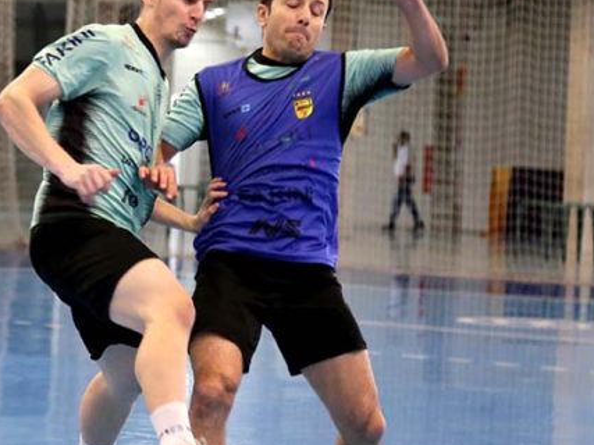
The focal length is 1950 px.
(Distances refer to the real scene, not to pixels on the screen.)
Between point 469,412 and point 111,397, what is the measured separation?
17.1 feet

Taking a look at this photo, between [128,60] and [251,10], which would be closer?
[128,60]

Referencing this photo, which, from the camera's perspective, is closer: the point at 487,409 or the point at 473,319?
the point at 487,409

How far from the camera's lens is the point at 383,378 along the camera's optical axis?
13.2 meters

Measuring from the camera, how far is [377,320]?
18.2 metres

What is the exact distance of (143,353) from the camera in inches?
229

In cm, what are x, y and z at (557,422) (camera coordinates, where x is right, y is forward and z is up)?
(150, 1133, -115)

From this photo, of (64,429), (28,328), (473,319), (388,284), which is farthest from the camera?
(388,284)

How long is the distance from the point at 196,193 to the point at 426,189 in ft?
28.6

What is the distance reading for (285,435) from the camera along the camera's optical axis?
33.4 ft

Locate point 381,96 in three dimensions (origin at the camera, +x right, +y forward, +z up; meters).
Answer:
(0.29, 6.66, 0.43)

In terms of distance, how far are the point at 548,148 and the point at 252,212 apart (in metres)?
35.4

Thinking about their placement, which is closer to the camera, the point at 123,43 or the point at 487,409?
the point at 123,43

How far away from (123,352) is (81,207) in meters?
0.52

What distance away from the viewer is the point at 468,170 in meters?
43.5

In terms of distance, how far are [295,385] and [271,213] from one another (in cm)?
627

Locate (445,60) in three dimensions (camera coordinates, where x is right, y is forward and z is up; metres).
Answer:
(0.48, 6.39, 0.53)

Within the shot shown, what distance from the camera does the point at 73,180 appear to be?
19.2ft

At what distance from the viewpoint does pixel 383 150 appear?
141ft

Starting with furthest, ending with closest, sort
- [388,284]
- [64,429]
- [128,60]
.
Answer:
[388,284]
[64,429]
[128,60]

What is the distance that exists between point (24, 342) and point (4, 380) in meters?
2.55

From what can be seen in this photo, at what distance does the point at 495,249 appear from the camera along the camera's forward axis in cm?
3469

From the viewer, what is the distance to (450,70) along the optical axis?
4301cm
